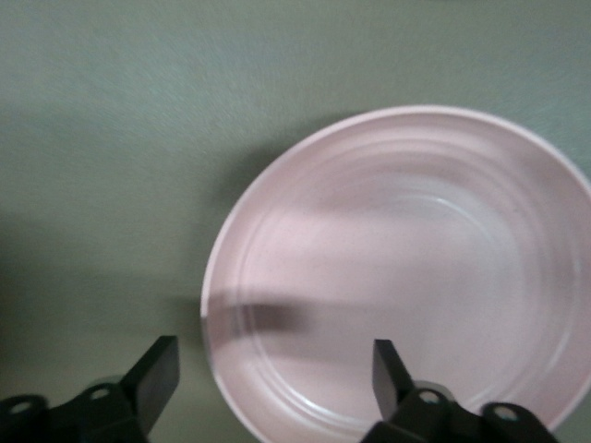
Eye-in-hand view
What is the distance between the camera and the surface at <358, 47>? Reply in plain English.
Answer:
I'd say 16.4 centimetres.
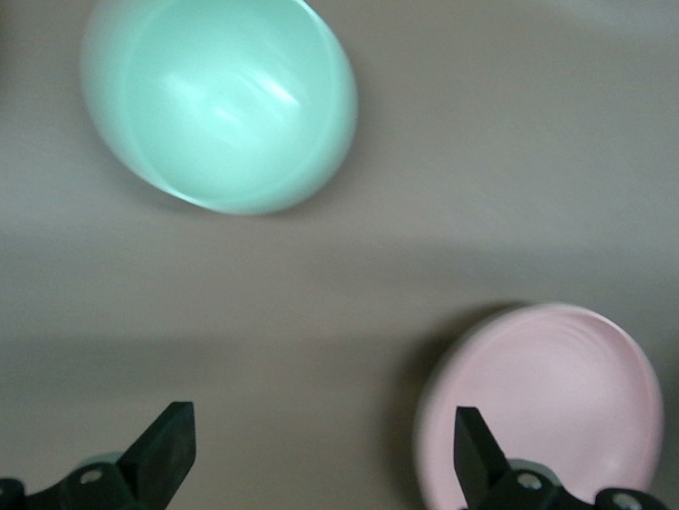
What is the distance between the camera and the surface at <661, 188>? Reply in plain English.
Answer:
I'd say 35.2 centimetres.
